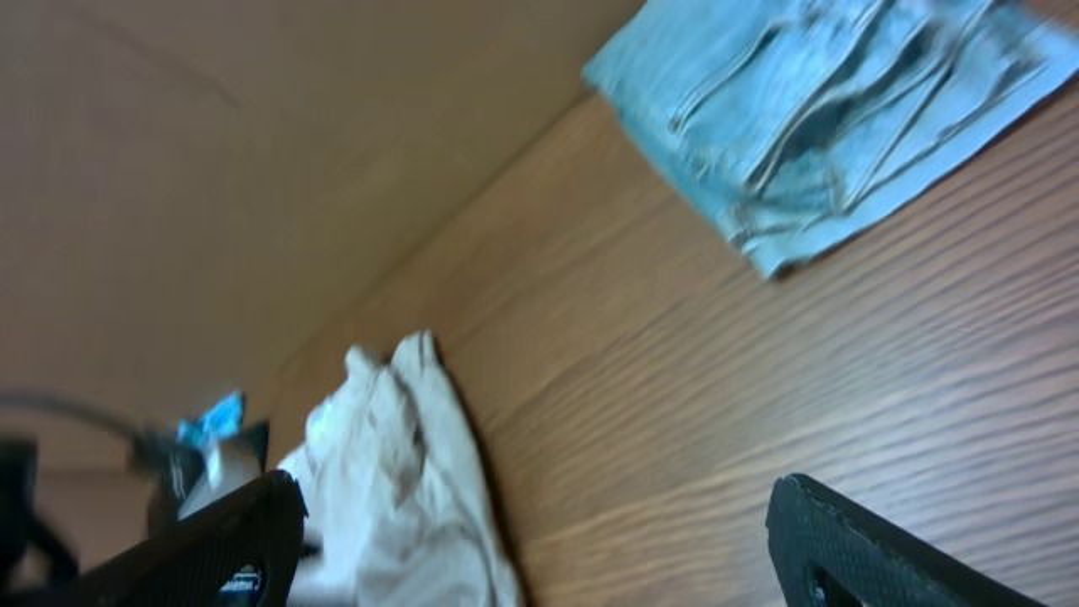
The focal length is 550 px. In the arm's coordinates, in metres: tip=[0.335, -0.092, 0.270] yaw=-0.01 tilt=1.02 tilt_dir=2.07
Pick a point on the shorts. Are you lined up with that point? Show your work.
Shorts: at (398, 464)
Going straight down, the gripper lands at: (855, 531)
Error right in the image ≈ -0.360 m
Error up in the image ≈ 0.058 m
Image right, in the arm's axes = (cos(yaw), sin(yaw)) = (cos(-0.01), sin(-0.01)) = (1.000, -0.010)
Image up, in the arm's axes = (-sin(yaw), cos(yaw)) = (0.010, 1.000)
Move = error right × image right + error up × image up = -0.360 × (1.000, -0.010) + 0.058 × (0.010, 1.000) = (-0.359, 0.062) m
Target = tip + move = (0.335, -0.092) + (-0.359, 0.062) = (-0.024, -0.030) m
Distance to move = √((-0.359)² + 0.062²) = 0.364 m
Lined up (within 0.02 m)? 0.364 ≥ 0.02, so no
